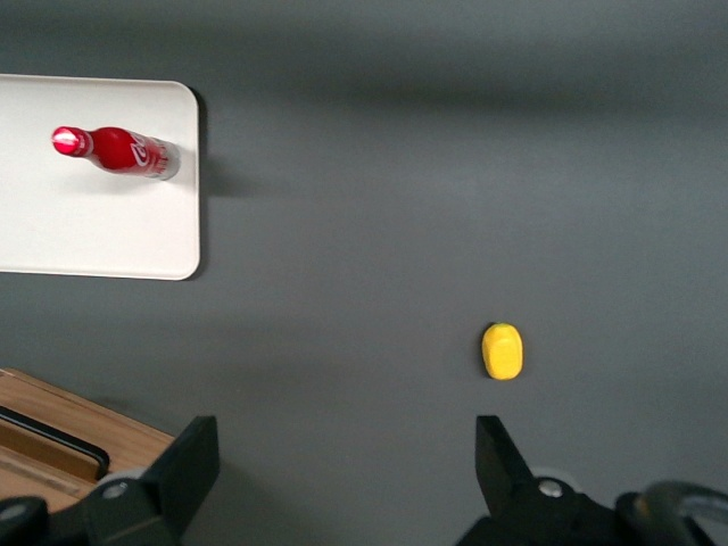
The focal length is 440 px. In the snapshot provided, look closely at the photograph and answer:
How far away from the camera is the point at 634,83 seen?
1.873 feet

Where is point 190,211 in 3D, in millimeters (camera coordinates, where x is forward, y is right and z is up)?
(604, -247, 86)

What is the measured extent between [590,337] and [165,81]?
2.240 ft

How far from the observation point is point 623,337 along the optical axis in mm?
622

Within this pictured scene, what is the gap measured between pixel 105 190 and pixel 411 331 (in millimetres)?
470

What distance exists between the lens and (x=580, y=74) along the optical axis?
0.57 metres

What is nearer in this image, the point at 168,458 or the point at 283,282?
the point at 168,458

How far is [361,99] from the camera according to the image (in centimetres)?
57.9

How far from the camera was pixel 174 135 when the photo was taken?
590 mm

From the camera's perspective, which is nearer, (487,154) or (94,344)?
(487,154)

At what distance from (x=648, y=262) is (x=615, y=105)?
0.718 feet

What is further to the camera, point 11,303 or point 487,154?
point 11,303

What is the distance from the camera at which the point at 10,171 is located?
60.1 cm

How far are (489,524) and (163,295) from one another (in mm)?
632

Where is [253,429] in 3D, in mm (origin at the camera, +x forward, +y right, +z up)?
(653, -174, -233)

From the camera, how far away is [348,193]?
1.961 ft

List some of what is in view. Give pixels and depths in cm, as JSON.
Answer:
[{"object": "tray", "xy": [104, 228], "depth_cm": 61.0}, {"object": "bottle", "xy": [115, 151], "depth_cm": 46.0}]

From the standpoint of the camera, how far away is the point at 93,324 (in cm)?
63.2
